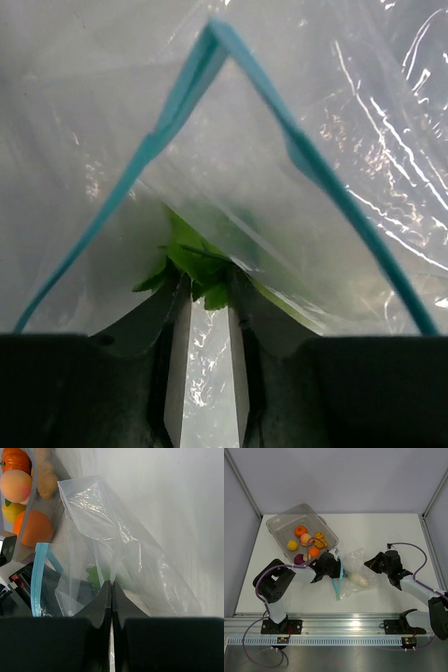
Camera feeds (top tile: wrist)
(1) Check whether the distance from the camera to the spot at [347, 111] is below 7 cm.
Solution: nope
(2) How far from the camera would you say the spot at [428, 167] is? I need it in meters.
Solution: 0.19
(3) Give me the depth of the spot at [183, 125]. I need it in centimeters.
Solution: 14
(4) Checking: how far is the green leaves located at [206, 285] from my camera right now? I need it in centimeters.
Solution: 13
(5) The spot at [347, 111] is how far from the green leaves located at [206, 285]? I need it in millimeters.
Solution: 101
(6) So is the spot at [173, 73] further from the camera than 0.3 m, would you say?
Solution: nope
